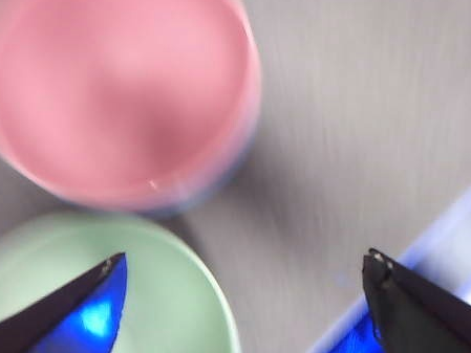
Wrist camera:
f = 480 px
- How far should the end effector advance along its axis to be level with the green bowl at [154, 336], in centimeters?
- I'd say 13.5 cm.
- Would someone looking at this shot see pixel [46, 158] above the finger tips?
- Yes.
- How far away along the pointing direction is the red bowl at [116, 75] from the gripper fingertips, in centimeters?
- 21.1 cm forward.
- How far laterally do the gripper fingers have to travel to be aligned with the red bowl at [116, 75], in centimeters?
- Roughly 8.8 cm to the left.
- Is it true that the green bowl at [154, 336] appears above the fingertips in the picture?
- No.
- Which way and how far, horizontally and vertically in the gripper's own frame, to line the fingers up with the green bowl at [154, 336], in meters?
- Move 0.058 m to the left and 0.136 m down.
